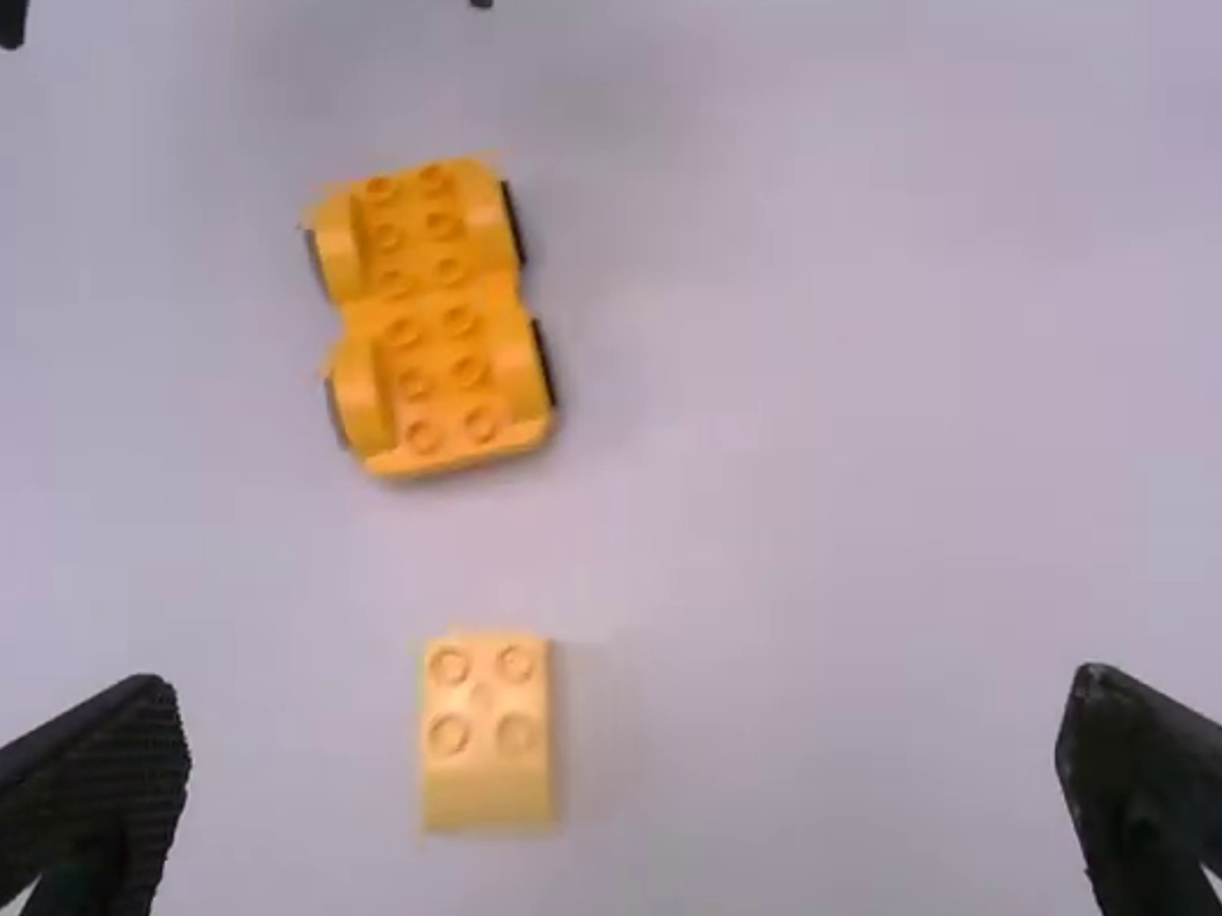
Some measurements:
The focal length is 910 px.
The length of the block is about 5 centimeters.
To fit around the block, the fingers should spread 3 centimeters.
